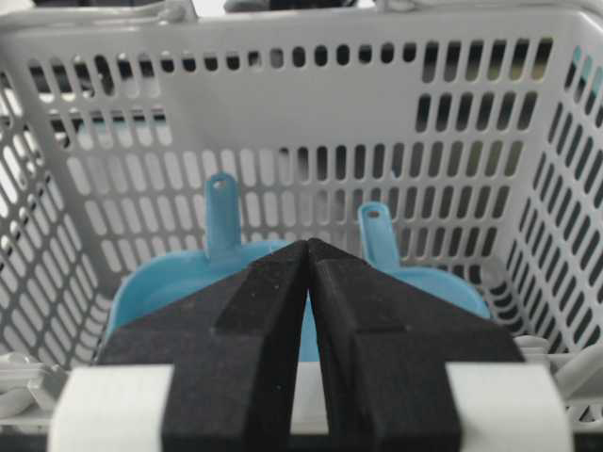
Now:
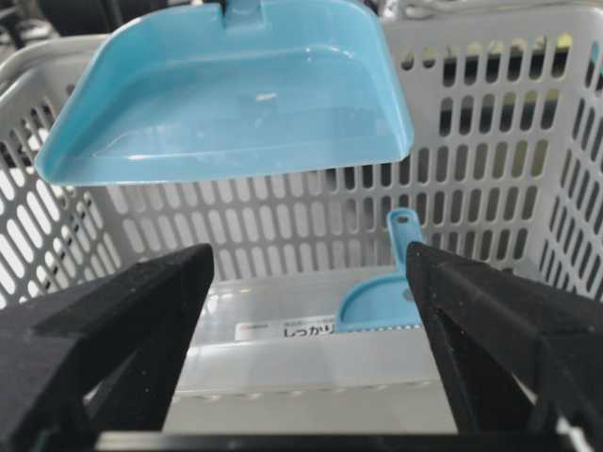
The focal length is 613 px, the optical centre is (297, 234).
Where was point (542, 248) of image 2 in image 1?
[510, 247]
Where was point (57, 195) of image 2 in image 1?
[16, 174]
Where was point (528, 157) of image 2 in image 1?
[502, 157]
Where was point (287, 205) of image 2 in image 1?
[257, 193]
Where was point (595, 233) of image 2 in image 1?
[565, 238]
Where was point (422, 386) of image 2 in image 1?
hidden
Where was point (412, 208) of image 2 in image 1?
[383, 203]
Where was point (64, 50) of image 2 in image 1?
[26, 22]
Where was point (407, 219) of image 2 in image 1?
[378, 214]
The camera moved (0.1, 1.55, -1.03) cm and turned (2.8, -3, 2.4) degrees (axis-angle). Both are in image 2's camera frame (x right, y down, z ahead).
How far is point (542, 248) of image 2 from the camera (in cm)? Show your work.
Same point in image 1: (510, 247)
Lens distortion: small
Without the rotation = (510, 247) rotated by (-2.8, 3, -2.4) degrees = (548, 268)
Parallax in y = 268 - 248 = 20 px
Pixels from centre = 268 - 234 = 34 px
Depth = (focal length * move down - pixels from centre * move ahead) / parallax = (613 * 1.55 - 34 * (-1.03)) / 20 = (950.15 - (-35.02)) / 20 = 985.17 / 20 = 49.3 cm
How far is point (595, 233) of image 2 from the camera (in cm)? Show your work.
Same point in image 1: (565, 238)
Lens distortion: small
Without the rotation = (565, 238) rotated by (-2.8, 3, -2.4) degrees = (605, 256)
Parallax in y = 256 - 233 = 23 px
Pixels from centre = 256 - 234 = 22 px
Depth = (focal length * move down - pixels from centre * move ahead) / parallax = (613 * 1.55 - 22 * (-1.03)) / 23 = (950.15 - (-22.66)) / 23 = 972.81 / 23 = 42.3 cm
